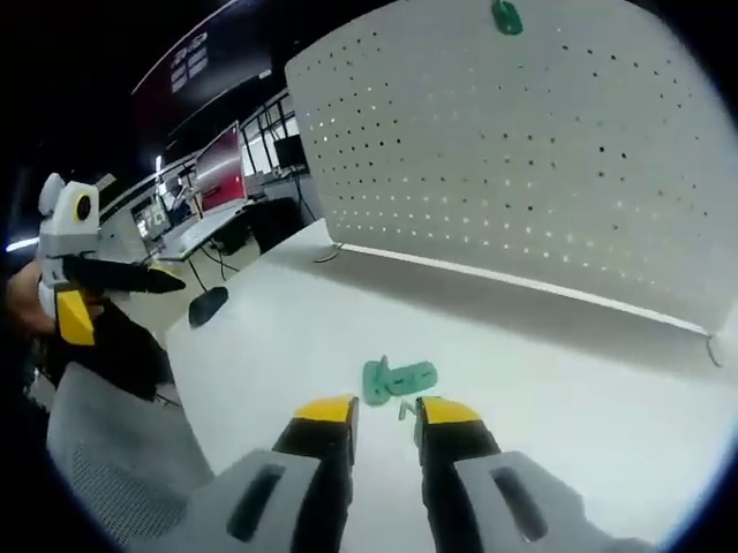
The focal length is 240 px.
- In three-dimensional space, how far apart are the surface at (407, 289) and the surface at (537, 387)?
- About 197 mm
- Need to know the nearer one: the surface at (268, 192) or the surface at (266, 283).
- The surface at (266, 283)
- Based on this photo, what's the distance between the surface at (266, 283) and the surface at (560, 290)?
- About 462 mm
